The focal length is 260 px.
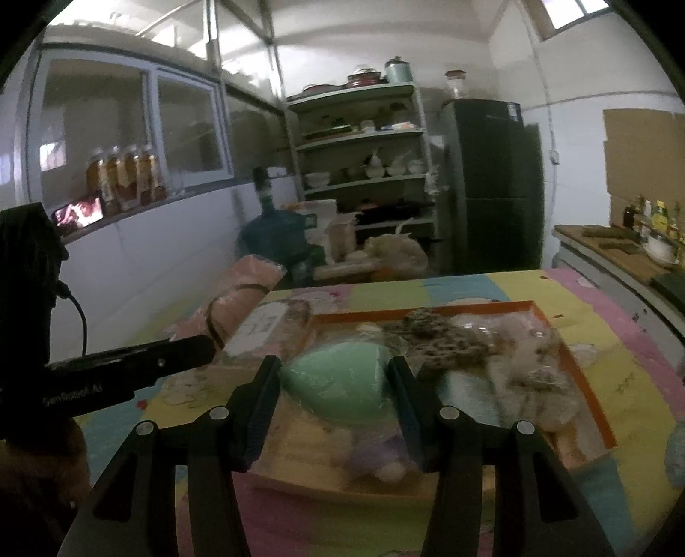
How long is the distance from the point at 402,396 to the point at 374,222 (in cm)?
189.9

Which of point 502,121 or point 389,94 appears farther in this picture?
point 389,94

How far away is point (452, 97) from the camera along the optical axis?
1.53m

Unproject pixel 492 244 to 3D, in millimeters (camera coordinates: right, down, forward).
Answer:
(1122, -342, 1653)

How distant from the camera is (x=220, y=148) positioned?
3.431 ft

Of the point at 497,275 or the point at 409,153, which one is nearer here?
the point at 497,275

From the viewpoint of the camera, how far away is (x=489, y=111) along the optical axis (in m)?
1.21

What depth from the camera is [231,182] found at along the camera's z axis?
3.418 ft

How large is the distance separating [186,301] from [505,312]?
657 millimetres

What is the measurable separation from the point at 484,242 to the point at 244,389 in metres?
1.95

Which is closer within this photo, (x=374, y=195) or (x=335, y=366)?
(x=335, y=366)

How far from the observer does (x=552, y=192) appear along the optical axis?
1336 mm

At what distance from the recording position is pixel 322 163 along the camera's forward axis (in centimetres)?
195.9

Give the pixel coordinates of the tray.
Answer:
(574,369)

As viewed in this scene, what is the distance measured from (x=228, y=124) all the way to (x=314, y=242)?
2.546ft

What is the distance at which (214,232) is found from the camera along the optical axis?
0.86 m

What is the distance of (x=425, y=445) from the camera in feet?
0.22

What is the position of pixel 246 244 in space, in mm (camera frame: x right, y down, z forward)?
(-379, -200, 1050)
